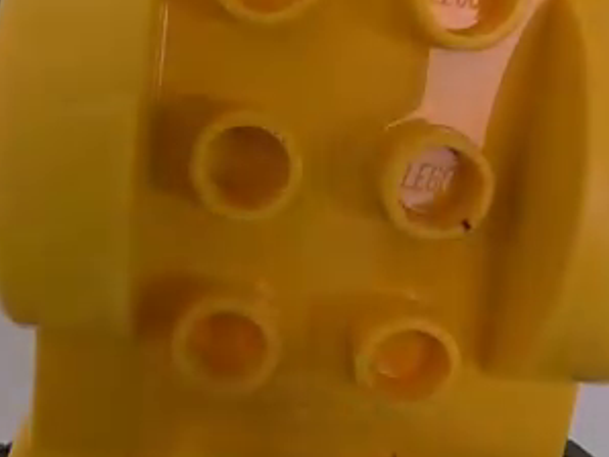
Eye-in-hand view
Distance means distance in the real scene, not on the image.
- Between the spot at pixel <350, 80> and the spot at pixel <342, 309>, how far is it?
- Approximately 2.1 cm.
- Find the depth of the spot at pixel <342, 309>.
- Its depth is about 7.3 cm.
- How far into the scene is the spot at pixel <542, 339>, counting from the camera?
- That's 6.9 cm.
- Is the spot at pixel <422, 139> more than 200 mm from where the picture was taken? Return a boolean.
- False
